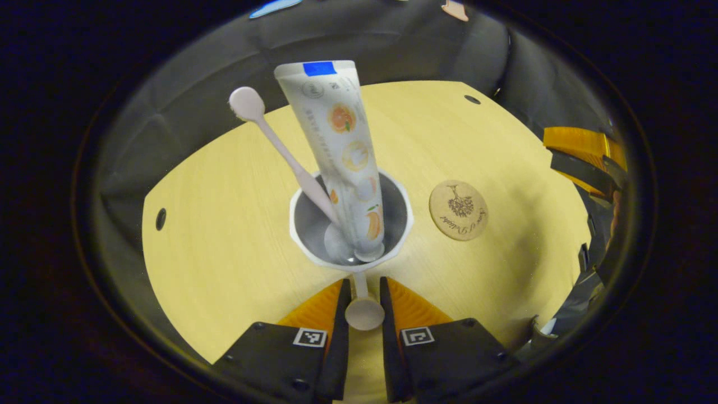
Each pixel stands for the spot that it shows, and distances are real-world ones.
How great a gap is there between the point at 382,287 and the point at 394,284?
10 mm

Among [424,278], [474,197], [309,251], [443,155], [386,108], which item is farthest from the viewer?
[386,108]

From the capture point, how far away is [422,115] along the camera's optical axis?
1.084 feet

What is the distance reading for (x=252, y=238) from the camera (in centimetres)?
22.0

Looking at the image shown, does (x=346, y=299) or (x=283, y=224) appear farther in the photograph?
(x=283, y=224)

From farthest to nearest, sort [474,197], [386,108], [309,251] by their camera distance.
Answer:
[386,108], [474,197], [309,251]

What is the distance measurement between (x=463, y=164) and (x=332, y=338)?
0.331 meters

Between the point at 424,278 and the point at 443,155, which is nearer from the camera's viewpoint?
the point at 424,278

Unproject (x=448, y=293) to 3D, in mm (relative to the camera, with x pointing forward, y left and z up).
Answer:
(187, -119, -136)

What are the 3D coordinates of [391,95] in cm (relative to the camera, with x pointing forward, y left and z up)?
(35.9, -8.0, 30.7)

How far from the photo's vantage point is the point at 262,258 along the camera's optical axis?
8.19 inches

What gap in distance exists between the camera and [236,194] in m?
0.250

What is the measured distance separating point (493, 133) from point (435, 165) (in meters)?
0.235

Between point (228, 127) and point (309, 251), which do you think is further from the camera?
point (228, 127)

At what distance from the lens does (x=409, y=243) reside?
22.0 cm

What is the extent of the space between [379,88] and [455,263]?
1.530 feet

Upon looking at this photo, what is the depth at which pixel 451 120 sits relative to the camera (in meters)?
0.325

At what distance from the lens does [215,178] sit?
266 mm

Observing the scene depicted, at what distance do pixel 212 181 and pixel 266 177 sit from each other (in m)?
0.138

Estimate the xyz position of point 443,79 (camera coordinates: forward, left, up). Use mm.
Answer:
(409, -288, 483)

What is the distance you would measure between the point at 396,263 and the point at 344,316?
0.133 metres

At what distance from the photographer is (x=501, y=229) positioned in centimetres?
22.1

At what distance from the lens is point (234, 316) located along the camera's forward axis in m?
0.164
